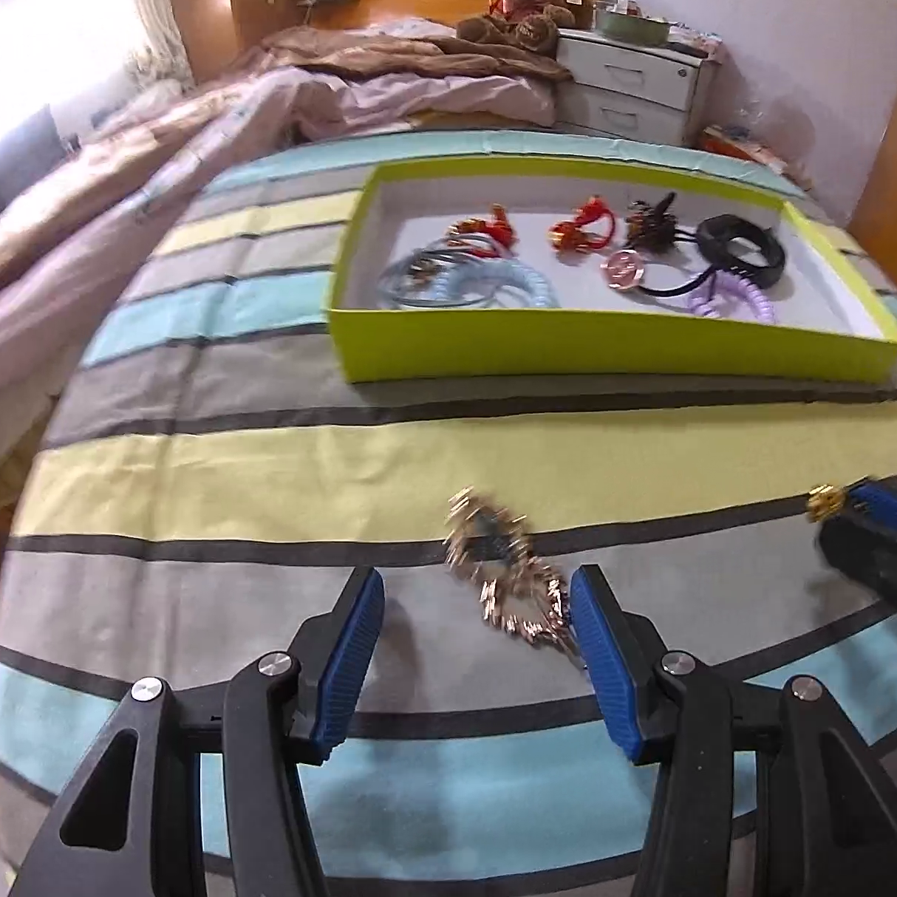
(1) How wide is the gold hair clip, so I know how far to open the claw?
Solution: 2.2 cm.
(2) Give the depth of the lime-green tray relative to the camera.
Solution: 15.9 cm.
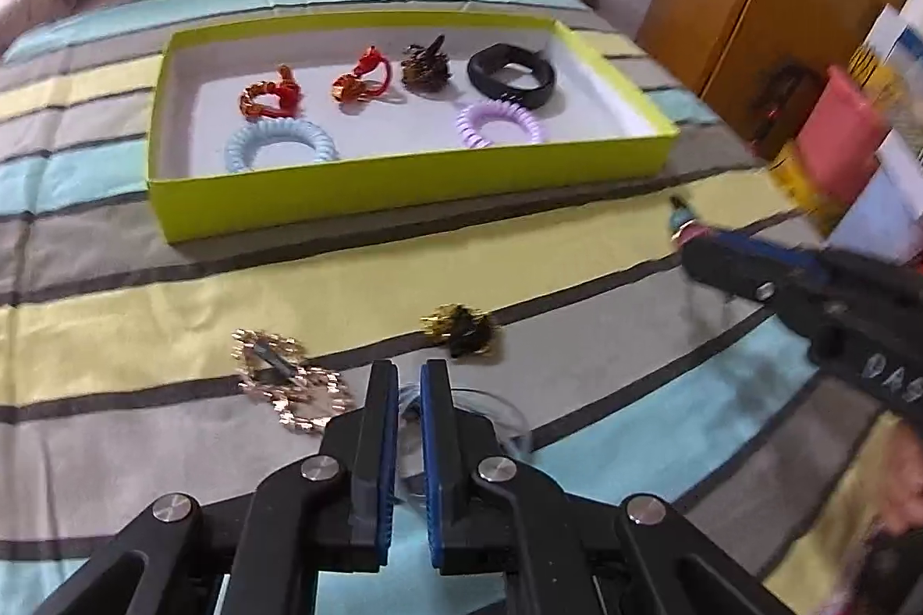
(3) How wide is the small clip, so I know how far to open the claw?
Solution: 2.7 cm.
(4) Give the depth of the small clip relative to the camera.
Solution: 17.1 cm.
